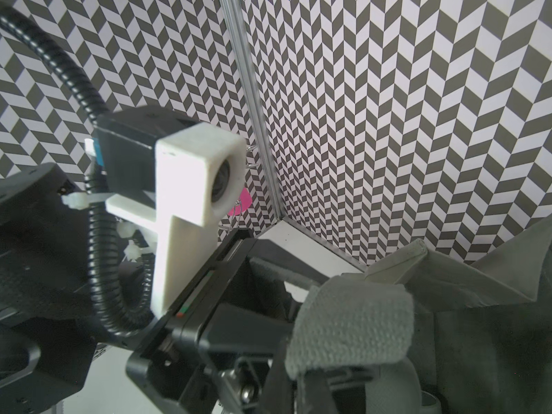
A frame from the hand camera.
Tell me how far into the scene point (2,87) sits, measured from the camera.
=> 374 mm
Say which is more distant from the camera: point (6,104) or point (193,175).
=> point (6,104)
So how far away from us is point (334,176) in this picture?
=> 549 mm
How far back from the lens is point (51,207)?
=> 117 mm
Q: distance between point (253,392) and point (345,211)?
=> 545 mm
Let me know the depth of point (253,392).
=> 65 mm
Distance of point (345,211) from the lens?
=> 579 mm
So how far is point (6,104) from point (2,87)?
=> 24 mm
